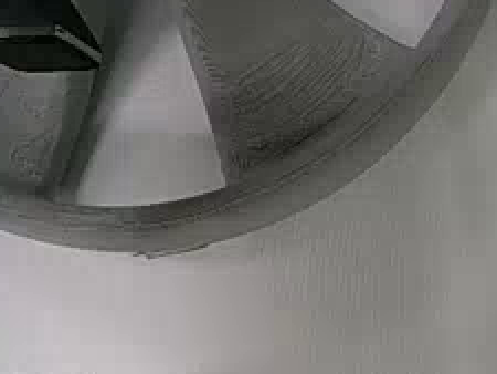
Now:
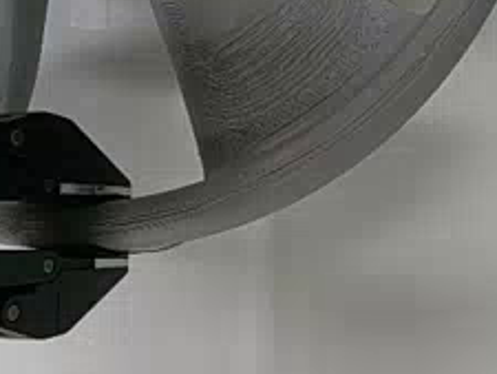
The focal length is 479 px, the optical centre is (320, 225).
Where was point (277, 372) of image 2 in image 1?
out of view
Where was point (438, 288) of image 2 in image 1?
out of view
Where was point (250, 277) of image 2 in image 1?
[433, 213]
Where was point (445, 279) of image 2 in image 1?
out of view
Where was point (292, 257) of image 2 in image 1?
[486, 175]
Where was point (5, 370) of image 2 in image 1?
out of view
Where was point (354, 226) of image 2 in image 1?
out of view
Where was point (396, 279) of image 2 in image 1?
out of view
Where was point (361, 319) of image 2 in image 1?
out of view
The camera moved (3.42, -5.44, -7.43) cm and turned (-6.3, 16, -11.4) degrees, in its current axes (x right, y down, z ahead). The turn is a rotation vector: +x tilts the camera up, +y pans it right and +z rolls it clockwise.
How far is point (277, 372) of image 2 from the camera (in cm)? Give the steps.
Match in image 1: out of view, so can't triangulate
Depth by eye ≈ 28.6 cm
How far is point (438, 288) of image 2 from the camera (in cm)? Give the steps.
Match in image 1: out of view, so can't triangulate
Depth by eye ≈ 30.3 cm
